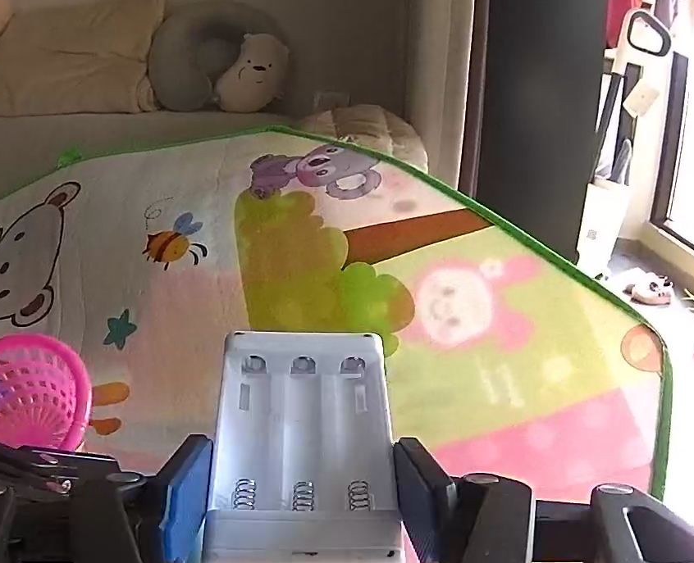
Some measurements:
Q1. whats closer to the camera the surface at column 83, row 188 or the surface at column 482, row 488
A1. the surface at column 482, row 488

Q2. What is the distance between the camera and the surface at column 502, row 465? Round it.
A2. 0.4 metres

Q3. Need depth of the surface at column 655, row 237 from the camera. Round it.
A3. 3.2 metres

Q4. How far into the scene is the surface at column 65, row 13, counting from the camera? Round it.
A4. 1.3 metres

